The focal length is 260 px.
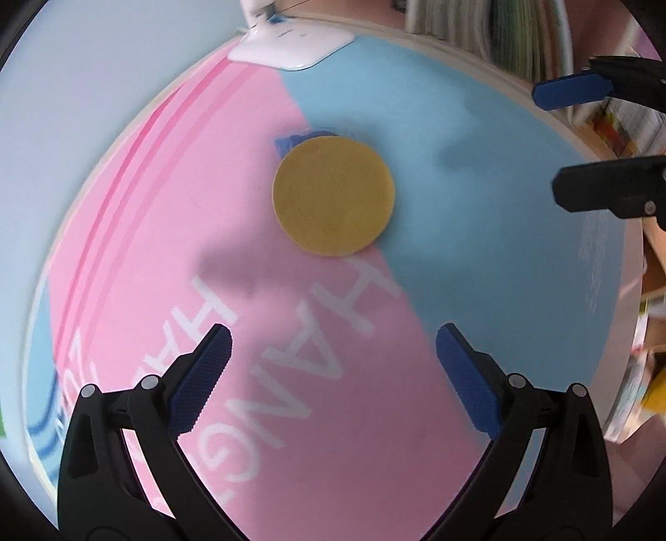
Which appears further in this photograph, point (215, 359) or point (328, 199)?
point (328, 199)

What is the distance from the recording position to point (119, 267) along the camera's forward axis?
7.11 inches

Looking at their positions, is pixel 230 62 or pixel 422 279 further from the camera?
pixel 230 62

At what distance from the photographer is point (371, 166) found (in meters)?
0.161

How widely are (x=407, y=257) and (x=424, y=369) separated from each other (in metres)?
0.073

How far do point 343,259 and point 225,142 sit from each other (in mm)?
158

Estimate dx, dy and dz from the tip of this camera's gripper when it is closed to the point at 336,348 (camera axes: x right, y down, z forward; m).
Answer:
(0.002, 0.018, 0.019)

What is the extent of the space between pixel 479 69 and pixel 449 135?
167 mm

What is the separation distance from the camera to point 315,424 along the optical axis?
136 mm

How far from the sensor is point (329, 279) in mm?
162

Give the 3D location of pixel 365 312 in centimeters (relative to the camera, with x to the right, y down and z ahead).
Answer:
(1.9, 3.2, 15.4)

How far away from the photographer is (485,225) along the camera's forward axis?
0.534 ft

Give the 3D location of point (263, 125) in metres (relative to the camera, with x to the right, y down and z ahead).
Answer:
(-0.065, -0.124, 0.207)

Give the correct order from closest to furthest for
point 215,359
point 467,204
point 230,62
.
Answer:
point 215,359 → point 467,204 → point 230,62

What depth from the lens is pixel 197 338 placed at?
15.7 cm

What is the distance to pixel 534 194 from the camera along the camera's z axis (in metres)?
0.166

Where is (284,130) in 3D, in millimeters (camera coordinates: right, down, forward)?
(-43, -115, 203)

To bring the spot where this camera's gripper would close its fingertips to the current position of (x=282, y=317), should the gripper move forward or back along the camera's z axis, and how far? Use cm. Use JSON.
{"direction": "forward", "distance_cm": 2.7}

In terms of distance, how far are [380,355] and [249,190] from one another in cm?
15.1

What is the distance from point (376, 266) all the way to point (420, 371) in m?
0.072

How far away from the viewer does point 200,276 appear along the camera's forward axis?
17.0 cm

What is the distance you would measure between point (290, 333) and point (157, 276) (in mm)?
123

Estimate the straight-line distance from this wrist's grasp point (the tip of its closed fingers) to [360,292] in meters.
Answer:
0.035

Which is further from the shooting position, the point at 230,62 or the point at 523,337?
the point at 230,62

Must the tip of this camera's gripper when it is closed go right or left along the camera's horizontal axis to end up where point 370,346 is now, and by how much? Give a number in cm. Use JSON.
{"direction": "right", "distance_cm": 2.2}

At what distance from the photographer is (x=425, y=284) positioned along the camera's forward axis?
0.510 ft

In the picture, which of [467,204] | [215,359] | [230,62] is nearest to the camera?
[215,359]
